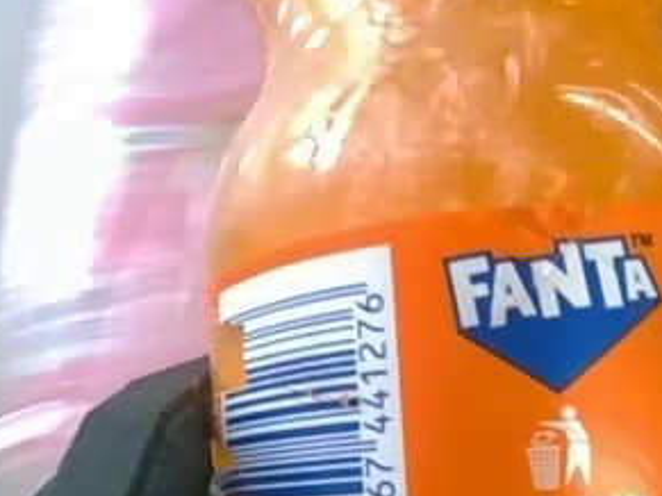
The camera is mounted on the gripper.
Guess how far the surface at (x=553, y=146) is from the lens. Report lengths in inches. 2.9 in
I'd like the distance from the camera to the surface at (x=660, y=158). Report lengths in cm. 7.5 cm
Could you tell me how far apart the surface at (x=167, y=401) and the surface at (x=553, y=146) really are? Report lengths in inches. 1.6 in
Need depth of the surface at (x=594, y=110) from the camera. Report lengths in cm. 7.6 cm
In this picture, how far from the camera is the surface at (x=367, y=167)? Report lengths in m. 0.076 m
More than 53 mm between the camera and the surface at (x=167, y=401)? Yes
